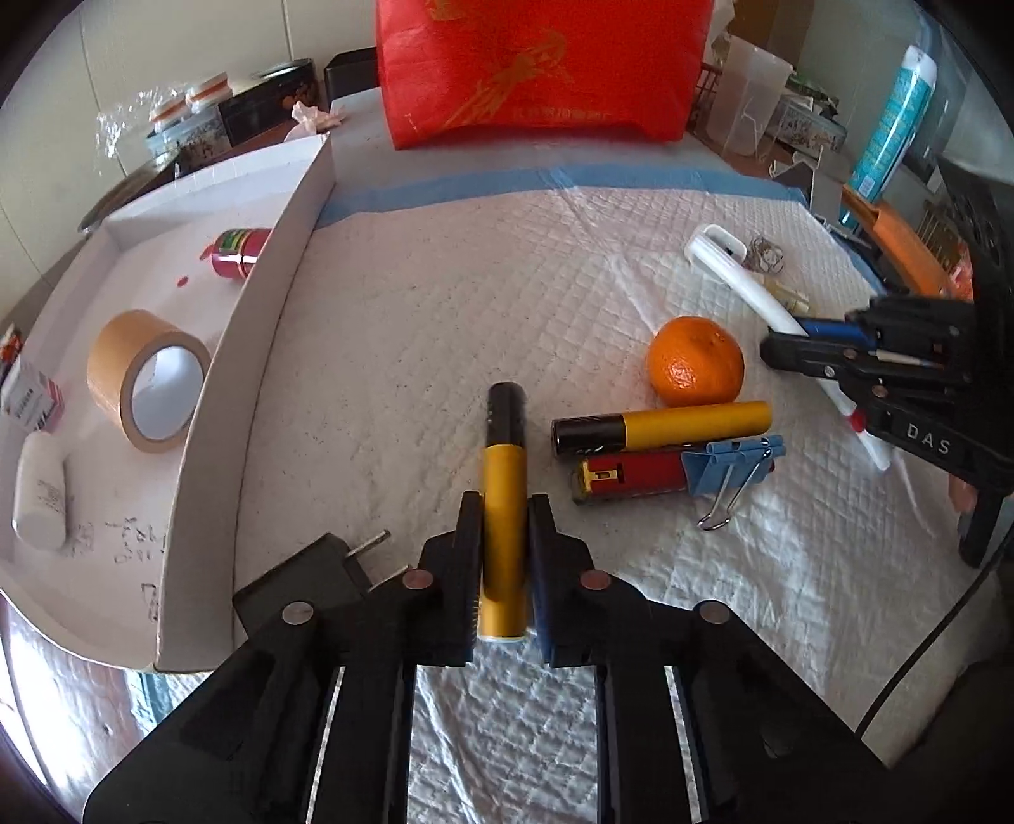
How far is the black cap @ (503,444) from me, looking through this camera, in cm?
12.0 centimetres
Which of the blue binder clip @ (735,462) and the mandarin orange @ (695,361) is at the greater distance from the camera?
The mandarin orange
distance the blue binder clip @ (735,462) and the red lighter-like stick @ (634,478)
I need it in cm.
3.4 centimetres
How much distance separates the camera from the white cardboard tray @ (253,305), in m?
0.130 metres
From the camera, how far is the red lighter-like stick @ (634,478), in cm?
11.7 centimetres
